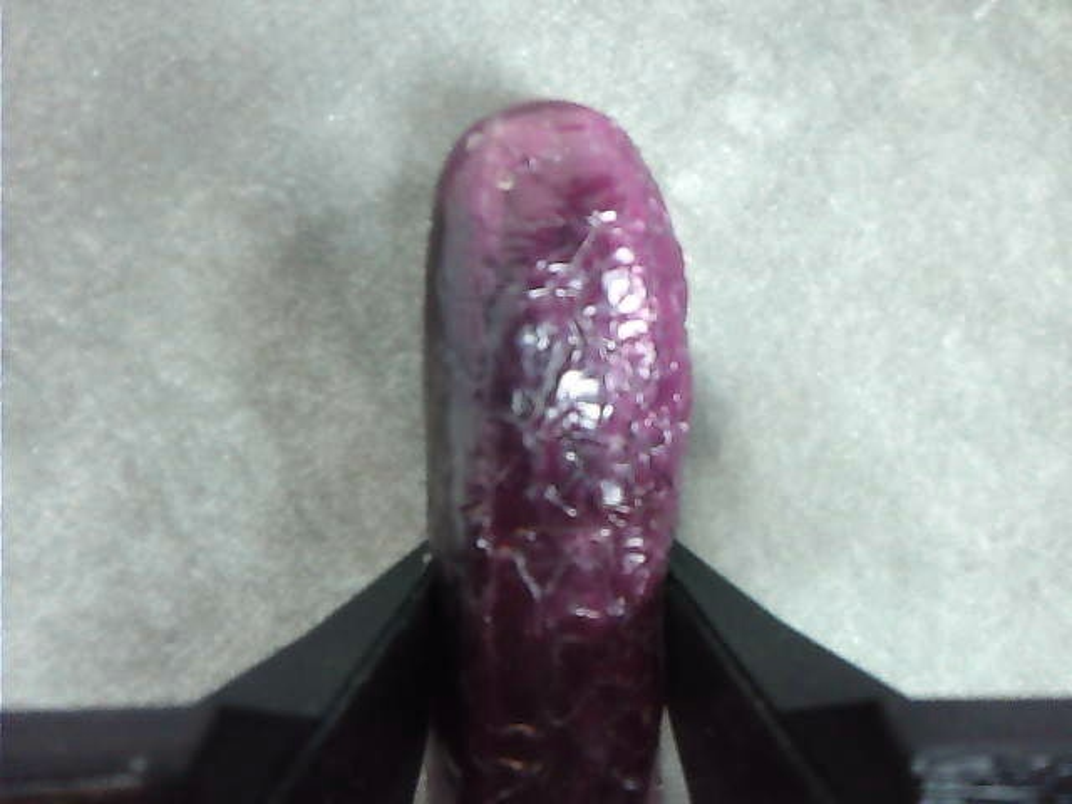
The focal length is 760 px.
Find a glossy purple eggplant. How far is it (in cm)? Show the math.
Pixel: (556, 359)
Edge pixels: (429, 453), (682, 453)
Span in pixels = 682 - 429 = 253 px
Physical span ≈ 3.5 cm
Depth = focal length · physical span / span in pixels = 760 · 3.5 / 253 = 10.5 cm
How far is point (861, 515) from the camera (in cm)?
14.6
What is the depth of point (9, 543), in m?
0.15
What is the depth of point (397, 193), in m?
0.15
